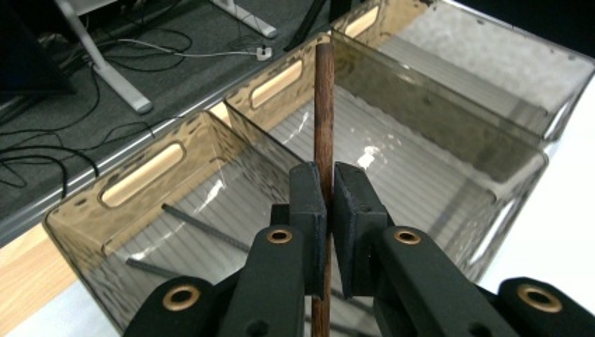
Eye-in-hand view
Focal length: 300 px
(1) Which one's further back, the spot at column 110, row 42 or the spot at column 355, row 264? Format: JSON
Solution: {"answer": "spot at column 110, row 42"}
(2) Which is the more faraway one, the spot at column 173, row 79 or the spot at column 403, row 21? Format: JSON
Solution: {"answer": "spot at column 173, row 79"}
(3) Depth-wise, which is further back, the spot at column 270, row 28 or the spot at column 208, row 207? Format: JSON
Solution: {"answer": "spot at column 270, row 28"}
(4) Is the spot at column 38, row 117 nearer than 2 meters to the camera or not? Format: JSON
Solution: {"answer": true}
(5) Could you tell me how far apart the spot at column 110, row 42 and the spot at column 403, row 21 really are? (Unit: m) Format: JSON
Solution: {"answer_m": 1.60}
